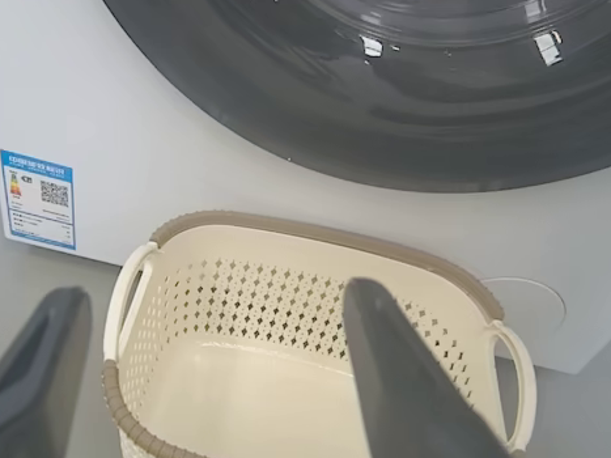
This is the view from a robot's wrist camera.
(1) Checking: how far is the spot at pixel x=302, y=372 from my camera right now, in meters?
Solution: 0.580 meters.
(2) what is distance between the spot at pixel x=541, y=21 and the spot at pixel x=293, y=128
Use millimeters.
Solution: 167 millimeters.
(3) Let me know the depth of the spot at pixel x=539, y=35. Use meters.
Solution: 0.406 meters.
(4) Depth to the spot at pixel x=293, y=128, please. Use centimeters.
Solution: 40.9 centimeters.
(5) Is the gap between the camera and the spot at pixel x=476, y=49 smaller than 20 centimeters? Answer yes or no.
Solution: No.
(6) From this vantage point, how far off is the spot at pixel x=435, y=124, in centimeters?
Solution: 40.8 centimeters.
